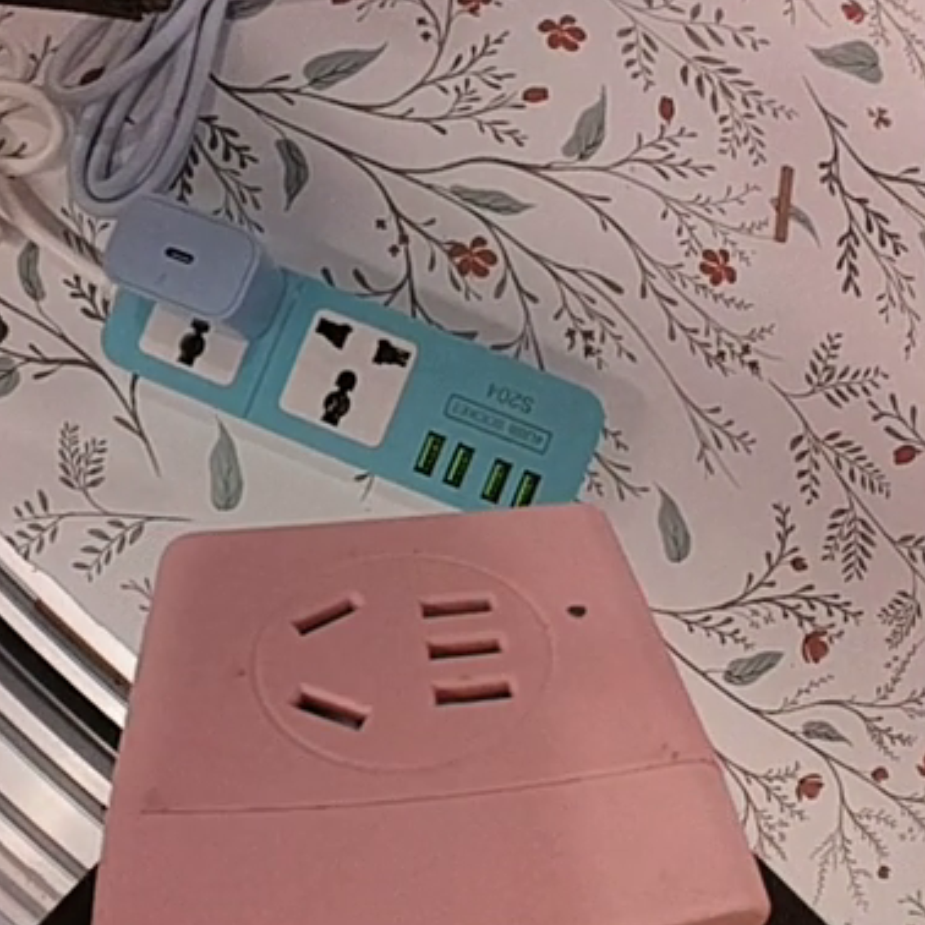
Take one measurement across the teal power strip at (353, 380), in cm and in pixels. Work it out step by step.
Real size ≈ 4.8 cm
Edges: (325, 452), (383, 307)
Size in the image = √((383 − 325)² + (452 − 307)²) = 156 px
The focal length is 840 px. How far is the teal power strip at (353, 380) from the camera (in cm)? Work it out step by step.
Depth = focal length × real size / size in the image = 840 × 4.8 / 156 = 25.8 cm
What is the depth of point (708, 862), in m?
0.06
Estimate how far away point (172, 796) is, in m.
0.07
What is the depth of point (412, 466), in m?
0.25
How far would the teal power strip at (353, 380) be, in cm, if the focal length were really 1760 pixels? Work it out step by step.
Depth = focal length × real size / size in the image = 1760 × 4.8 / 156 = 54.2 cm
